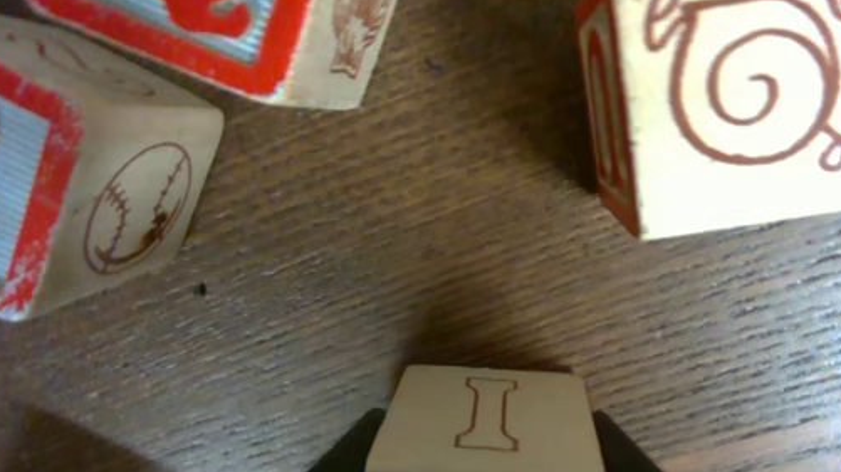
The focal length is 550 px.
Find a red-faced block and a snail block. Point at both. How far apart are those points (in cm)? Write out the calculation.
Red-faced block: at (259, 12), depth ≈ 5.8 cm
Snail block: at (754, 39), depth ≈ 5.5 cm
Gap in the image plane ≈ 5.2 cm
Depth gap = 5.8 - 5.5 = 0.3 cm
Straight-line distance = √(gap in the image plane² + depth gap²) = √(5.2² + 0.3²) = 5.2 cm
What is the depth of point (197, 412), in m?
0.10
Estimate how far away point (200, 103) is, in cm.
8.5
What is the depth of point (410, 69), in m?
0.09
